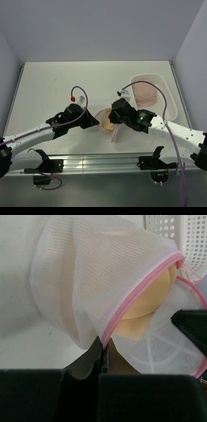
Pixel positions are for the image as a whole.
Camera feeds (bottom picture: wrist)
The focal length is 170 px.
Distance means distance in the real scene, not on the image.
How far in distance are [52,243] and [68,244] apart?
21 millimetres

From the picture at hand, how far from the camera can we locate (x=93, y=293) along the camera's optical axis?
0.470 ft

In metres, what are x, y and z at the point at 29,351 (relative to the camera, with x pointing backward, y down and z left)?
(-0.219, 0.042, 0.094)

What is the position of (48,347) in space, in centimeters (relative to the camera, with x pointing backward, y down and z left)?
(-23.7, 4.0, 7.5)

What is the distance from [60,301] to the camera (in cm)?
19.0

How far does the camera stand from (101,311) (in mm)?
127

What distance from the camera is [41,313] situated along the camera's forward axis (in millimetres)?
215

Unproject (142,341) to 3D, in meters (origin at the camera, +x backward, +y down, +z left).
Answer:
(-0.206, 0.028, -0.048)

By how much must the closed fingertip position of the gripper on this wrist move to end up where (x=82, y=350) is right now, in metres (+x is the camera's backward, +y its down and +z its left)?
(-0.135, 0.034, 0.036)

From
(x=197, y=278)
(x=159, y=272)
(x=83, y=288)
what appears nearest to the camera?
(x=159, y=272)

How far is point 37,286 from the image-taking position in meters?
0.198

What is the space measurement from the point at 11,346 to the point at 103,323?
0.450 feet

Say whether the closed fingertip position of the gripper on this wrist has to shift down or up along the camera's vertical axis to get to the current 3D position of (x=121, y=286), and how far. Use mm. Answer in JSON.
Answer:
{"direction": "up", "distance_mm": 42}

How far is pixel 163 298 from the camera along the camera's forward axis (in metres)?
0.206

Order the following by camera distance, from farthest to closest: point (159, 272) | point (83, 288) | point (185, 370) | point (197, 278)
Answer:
point (197, 278) > point (185, 370) > point (83, 288) > point (159, 272)

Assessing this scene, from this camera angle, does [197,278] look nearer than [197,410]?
No

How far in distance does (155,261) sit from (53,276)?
0.113 meters

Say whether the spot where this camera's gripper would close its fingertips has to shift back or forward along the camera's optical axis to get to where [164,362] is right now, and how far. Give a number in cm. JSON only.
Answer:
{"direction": "forward", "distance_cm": 4.8}

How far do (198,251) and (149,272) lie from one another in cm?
43.7

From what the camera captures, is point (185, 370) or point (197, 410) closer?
point (197, 410)

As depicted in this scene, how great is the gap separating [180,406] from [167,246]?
0.131m

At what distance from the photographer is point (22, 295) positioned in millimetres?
199

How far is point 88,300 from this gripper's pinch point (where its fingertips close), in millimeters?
37

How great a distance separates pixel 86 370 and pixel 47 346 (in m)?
0.173

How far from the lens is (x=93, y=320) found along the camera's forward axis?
0.132 m

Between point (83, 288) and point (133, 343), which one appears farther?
point (133, 343)

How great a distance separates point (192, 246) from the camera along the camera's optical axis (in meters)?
0.464
